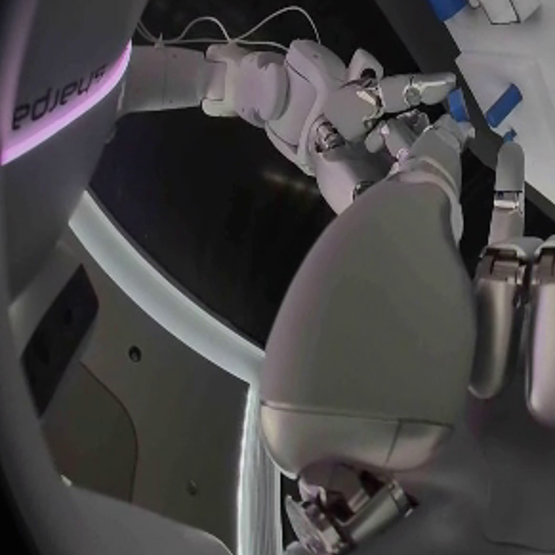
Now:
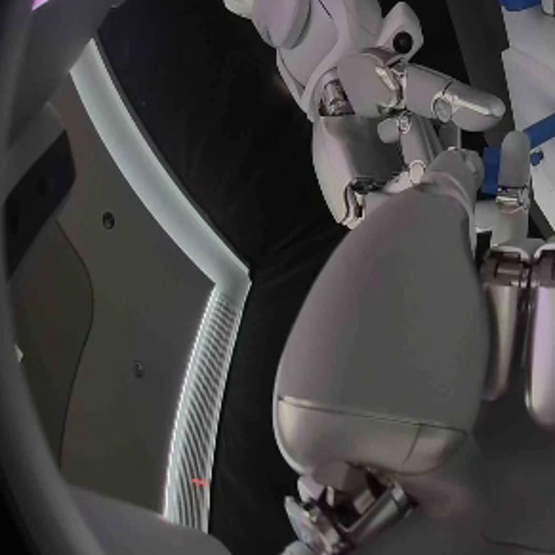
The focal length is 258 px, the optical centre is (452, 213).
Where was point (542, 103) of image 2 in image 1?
[497, 84]
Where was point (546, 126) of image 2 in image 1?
[506, 101]
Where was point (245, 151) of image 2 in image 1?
[250, 249]
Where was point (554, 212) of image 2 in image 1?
[541, 180]
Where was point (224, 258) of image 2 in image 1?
[253, 356]
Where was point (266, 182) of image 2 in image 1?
[277, 271]
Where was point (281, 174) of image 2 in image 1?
[289, 259]
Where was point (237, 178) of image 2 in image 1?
[249, 277]
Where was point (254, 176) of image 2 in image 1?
[265, 269]
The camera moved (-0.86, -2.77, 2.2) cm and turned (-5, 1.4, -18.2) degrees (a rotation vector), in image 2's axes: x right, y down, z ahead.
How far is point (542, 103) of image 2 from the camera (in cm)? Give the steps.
In image 1: (497, 84)
Lens distortion: too large to triangulate
Depth by eye ≈ 22.9 cm
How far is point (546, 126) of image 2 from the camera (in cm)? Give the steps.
In image 1: (506, 101)
Lens distortion: too large to triangulate
Depth by eye ≈ 19.9 cm
